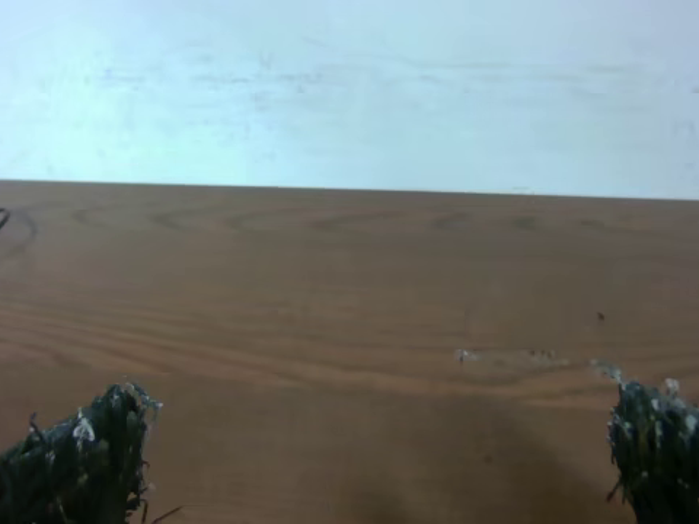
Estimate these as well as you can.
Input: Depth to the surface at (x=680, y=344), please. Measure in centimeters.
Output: 35.1 cm.
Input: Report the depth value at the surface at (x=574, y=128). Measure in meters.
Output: 0.545 m.
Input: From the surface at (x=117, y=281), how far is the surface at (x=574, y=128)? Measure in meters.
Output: 0.525 m.
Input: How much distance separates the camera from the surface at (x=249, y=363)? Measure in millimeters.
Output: 356 mm.
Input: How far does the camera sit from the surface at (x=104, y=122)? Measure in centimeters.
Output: 63.7 cm.
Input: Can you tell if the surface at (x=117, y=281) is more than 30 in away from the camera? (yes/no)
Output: No.
